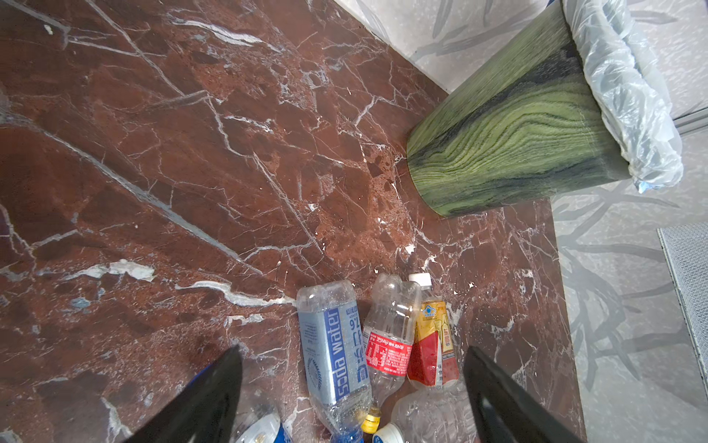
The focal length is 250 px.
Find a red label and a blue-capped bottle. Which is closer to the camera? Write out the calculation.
Red label: at (387, 353), depth ≈ 27.1 cm
Blue-capped bottle: at (328, 312), depth ≈ 24.2 cm
Depths: 24.2 < 27.1
Closer: blue-capped bottle
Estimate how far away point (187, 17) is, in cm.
29.2
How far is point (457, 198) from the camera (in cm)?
39.7
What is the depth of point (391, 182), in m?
0.410
